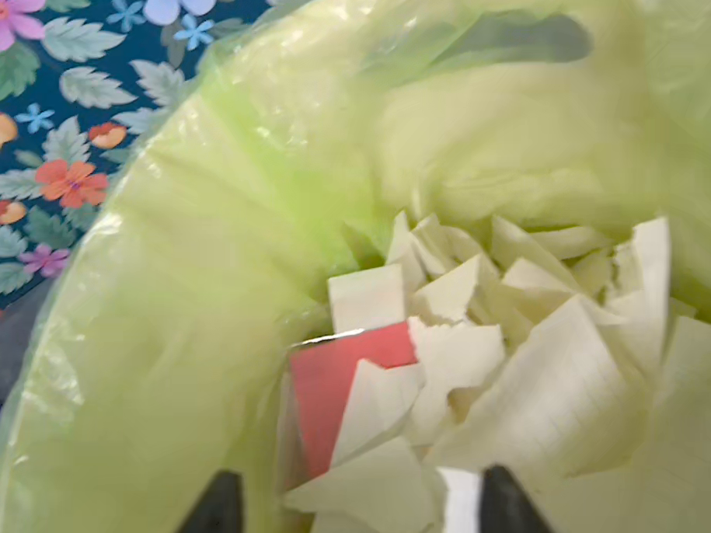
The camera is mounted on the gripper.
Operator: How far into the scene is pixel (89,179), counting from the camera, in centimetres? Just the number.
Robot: 60.3
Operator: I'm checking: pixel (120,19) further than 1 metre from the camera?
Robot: Nope.
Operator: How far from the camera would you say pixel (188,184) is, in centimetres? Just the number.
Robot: 18.5
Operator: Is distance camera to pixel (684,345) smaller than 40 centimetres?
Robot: Yep.
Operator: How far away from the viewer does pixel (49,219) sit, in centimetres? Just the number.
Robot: 62.9
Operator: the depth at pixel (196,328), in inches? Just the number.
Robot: 8.2
